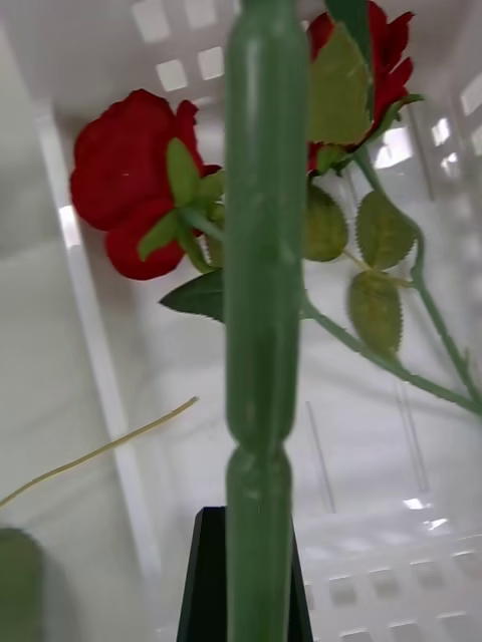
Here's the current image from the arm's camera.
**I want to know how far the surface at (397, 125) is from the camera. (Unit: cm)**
Approximately 24.6 cm.

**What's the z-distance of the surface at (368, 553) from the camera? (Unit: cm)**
24.4 cm or so.

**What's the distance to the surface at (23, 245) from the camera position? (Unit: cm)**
Roughly 27.4 cm.

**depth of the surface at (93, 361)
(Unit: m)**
About 0.227 m from the camera.

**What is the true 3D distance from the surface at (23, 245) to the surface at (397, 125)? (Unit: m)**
Approximately 0.261 m.

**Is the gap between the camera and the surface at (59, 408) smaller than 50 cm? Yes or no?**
Yes.

